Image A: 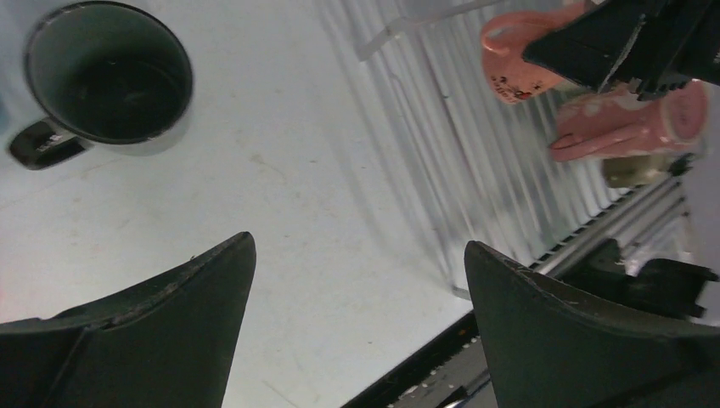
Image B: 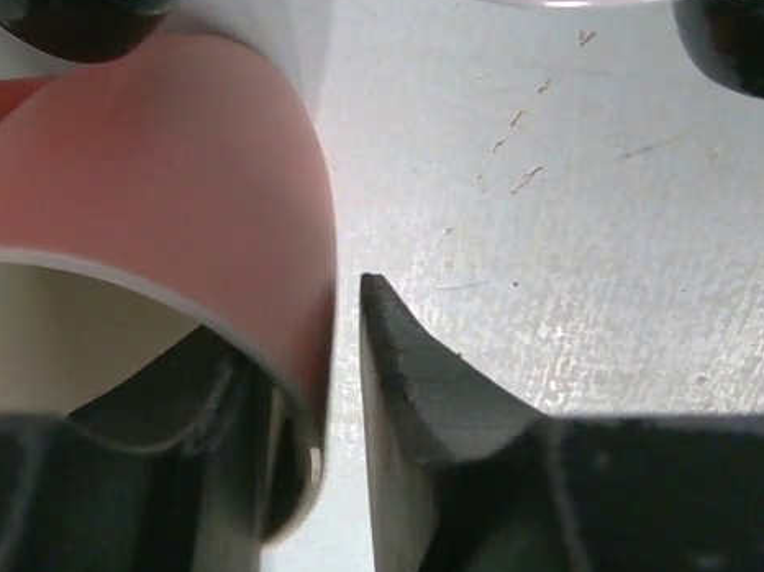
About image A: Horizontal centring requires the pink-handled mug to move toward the left.
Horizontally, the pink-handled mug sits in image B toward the left.
